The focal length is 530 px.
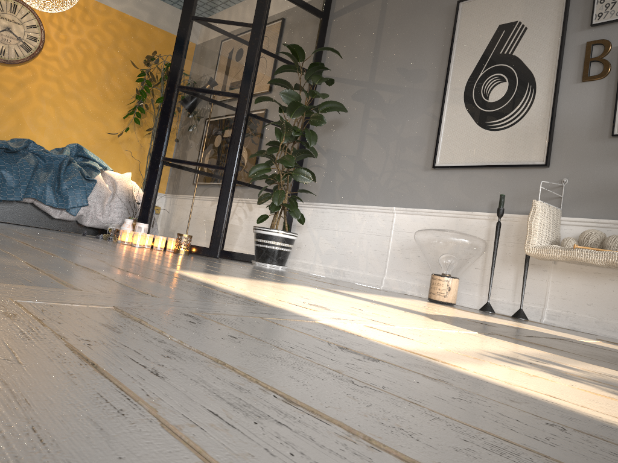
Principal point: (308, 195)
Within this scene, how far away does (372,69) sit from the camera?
441 cm

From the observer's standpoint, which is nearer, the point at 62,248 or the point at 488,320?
the point at 62,248

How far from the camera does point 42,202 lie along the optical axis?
3.79 meters

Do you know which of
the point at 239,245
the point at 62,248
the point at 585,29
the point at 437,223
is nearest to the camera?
the point at 62,248

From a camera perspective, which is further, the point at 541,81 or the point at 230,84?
the point at 230,84

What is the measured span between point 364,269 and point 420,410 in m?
3.46

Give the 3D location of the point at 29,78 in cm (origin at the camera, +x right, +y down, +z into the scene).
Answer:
(-303, -127, 580)

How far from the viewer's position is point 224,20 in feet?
13.2

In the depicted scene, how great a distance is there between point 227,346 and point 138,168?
621 centimetres

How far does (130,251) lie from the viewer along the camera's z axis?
285 centimetres

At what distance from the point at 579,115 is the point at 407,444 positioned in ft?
9.93

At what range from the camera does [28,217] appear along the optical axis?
152 inches

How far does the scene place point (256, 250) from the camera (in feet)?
13.5

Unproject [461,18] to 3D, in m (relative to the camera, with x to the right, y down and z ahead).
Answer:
(1.08, -1.25, 3.79)

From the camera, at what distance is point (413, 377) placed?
76cm

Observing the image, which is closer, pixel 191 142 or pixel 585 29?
pixel 585 29

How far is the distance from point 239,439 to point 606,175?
2968mm

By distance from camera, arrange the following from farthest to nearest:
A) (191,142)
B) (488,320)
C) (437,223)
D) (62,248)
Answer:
1. (191,142)
2. (437,223)
3. (488,320)
4. (62,248)

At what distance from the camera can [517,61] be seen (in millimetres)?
3379

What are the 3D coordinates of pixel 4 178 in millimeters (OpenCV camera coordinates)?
(-2089, -116, 3664)

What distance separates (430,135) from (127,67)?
422 centimetres

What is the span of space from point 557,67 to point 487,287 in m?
1.37

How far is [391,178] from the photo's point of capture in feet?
13.1
